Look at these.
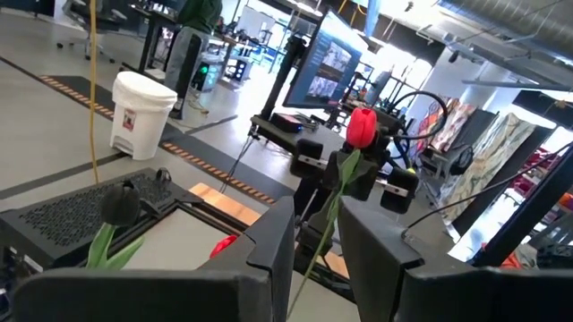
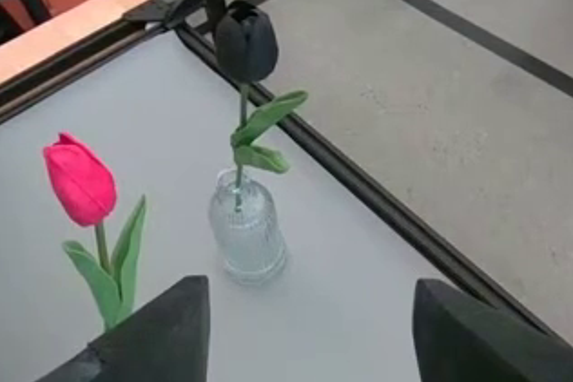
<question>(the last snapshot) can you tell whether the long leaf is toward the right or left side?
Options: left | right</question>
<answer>left</answer>
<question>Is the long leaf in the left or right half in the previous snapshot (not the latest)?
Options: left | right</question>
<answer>left</answer>
